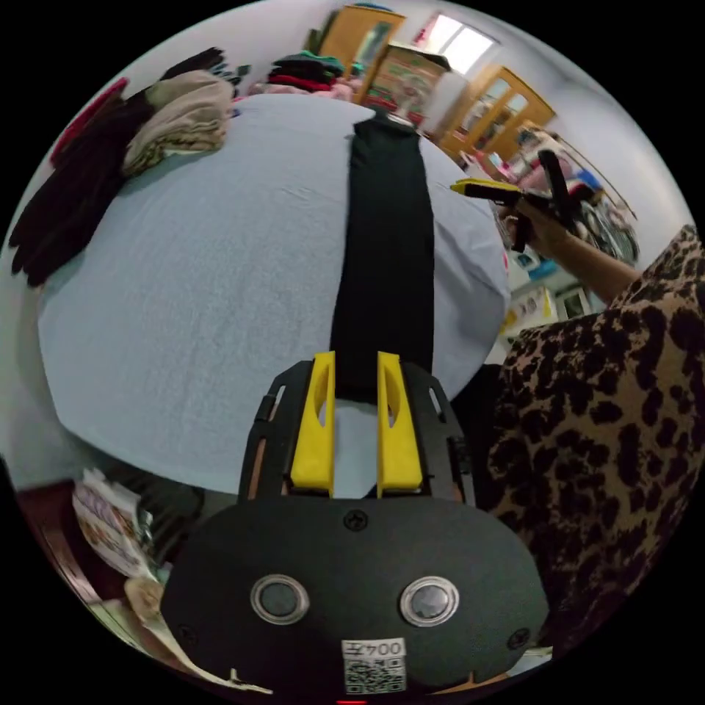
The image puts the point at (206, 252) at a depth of 21.4 cm.
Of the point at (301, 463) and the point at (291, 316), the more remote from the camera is the point at (291, 316).
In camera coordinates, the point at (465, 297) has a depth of 33.8 cm.
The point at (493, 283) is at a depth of 38.2 cm.
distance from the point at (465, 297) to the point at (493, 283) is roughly 12.9 cm
